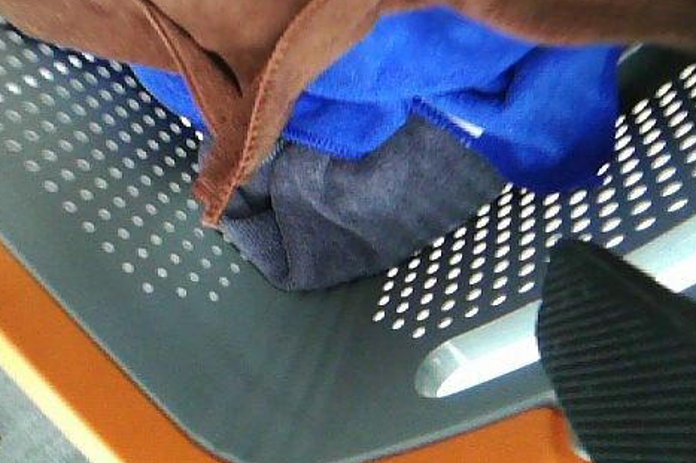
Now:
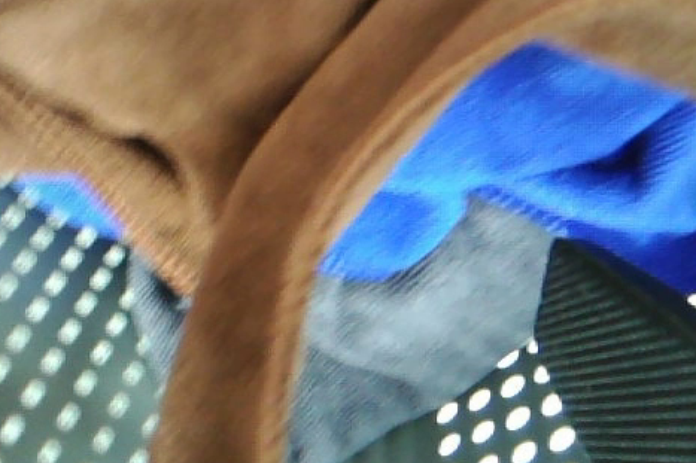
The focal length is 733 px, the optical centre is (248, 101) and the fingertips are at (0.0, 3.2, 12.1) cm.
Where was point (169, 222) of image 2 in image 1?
[225, 114]
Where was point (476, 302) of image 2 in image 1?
[412, 186]
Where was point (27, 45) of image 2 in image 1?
out of view
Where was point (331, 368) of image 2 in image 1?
[318, 222]
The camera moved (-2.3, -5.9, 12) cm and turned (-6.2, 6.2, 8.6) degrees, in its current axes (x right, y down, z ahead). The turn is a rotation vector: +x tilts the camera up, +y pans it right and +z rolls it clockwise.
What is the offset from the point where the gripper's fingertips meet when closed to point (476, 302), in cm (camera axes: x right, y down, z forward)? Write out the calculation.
In image 1: (412, 186)
Lens distortion: small
Corrected for the turn = (412, 186) rotated by (6.2, -6.2, -8.6) degrees = (335, 87)
Disparity in y = 87 - 302 = -215 px
Pixels from centre = 87 - 101 = -14 px
Depth = (focal length * move down - pixels from centre * move ahead) / disparity = (733 * (-5.9) - (-14) * 12) / (-215) = (-4324.7 - (-168)) / (-215) = -4156.7 / (-215) = 19.3 cm
Right of the camera = (x - centre x) * depth / focal length = (476 - 248) * 19.3 / 733 = 6.0 cm
Down from the camera = (y - centre y) * depth / focal length = (302 - 101) * 19.3 / 733 = 5.3 cm
Offset = (right, down, depth) - fingertips = (6.0, 5.3, 19.3) - (0.0, 3.2, 12.1) = (6.0, 2.1, 7.2) cm
Would closing now pinch that exact spot? no
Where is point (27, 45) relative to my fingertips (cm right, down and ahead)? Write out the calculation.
In image 1: out of view, so can't triangulate
Depth by eye ~ 18.0 cm
Right of the camera = (x - centre x) * depth / focal length = (27 - 248) * 18.0 / 733 = -5.4 cm
Down from the camera = (y - centre y) * depth / focal length = (45 - 101) * 18.0 / 733 = -1.4 cm
Offset = (right, down, depth) - fingertips = (-5.4, -1.4, 18.0) - (0.0, 3.2, 12.1) = (-5.4, -4.6, 5.9) cm
Would closing now pinch that exact spot? no
